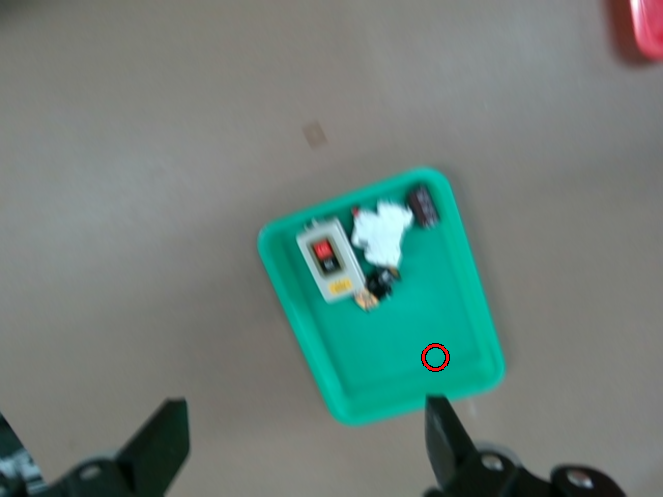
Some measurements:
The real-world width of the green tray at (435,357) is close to 26.2 cm.
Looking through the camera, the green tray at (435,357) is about 59.0 cm away.
